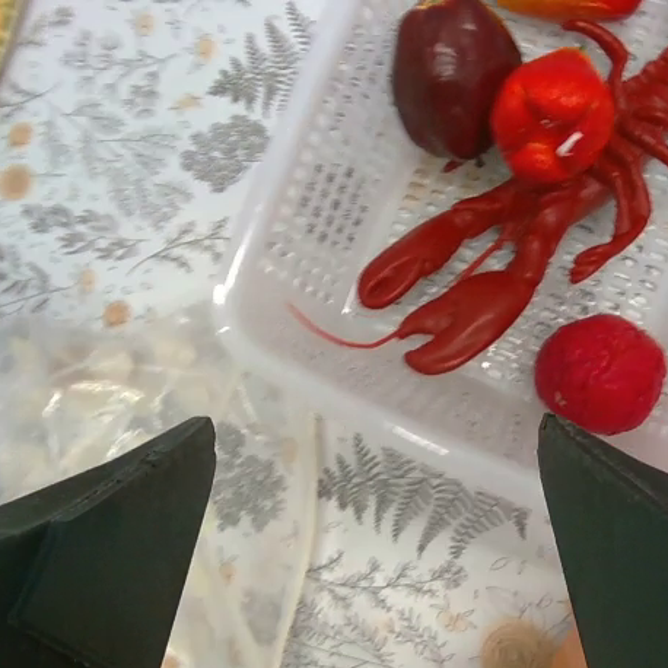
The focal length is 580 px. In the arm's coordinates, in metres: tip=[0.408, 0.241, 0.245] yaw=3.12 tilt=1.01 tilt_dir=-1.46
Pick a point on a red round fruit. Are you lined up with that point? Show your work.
Red round fruit: pixel (600, 365)
Spot straight below the gripper: (433, 430)
Offset right in the image ~ 0.079 m
Offset up in the image ~ 0.033 m
Image right, in the arm's axes = (cos(yaw), sin(yaw)) = (cos(3.12), sin(3.12)) = (-1.000, 0.022)
Image up, in the arm's axes = (-sin(yaw), cos(yaw)) = (-0.022, -1.000)
Move = offset right * image right + offset up * image up = 0.079 * (-1.000, 0.022) + 0.033 * (-0.022, -1.000) = (-0.080, -0.031) m
New position = tip + move = (0.408, 0.241) + (-0.080, -0.031) = (0.328, 0.210) m
Length of the move = sqrt((-0.080)**2 + (-0.031)**2) = 0.086 m
Lined up (within 0.02 m)? 0.086 >= 0.02, so no
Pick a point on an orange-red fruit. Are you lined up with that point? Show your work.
Orange-red fruit: pixel (553, 113)
Spot straight below the gripper: (433, 430)
Offset right in the image ~ 0.059 m
Offset up in the image ~ 0.150 m
Image right, in the arm's axes = (cos(yaw), sin(yaw)) = (cos(3.12), sin(3.12)) = (-1.000, 0.022)
Image up, in the arm's axes = (-sin(yaw), cos(yaw)) = (-0.022, -1.000)
Move = offset right * image right + offset up * image up = 0.059 * (-1.000, 0.022) + 0.150 * (-0.022, -1.000) = (-0.062, -0.149) m
New position = tip + move = (0.408, 0.241) + (-0.062, -0.149) = (0.346, 0.092) m
Length of the move = sqrt((-0.062)**2 + (-0.149)**2) = 0.161 m
Lined up (within 0.02 m)? 0.161 >= 0.02, so no
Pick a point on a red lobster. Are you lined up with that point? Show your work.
Red lobster: pixel (658, 101)
Spot straight below the gripper: (433, 430)
Offset right in the image ~ 0.120 m
Offset up in the image ~ 0.181 m
Image right, in the arm's axes = (cos(yaw), sin(yaw)) = (cos(3.12), sin(3.12)) = (-1.000, 0.022)
Image up, in the arm's axes = (-sin(yaw), cos(yaw)) = (-0.022, -1.000)
Move = offset right * image right + offset up * image up = 0.120 * (-1.000, 0.022) + 0.181 * (-0.022, -1.000) = (-0.124, -0.178) m
New position = tip + move = (0.408, 0.241) + (-0.124, -0.178) = (0.284, 0.063) m
Length of the move = sqrt((-0.124)**2 + (-0.178)**2) = 0.217 m
Lined up (within 0.02 m)? 0.217 >= 0.02, so no
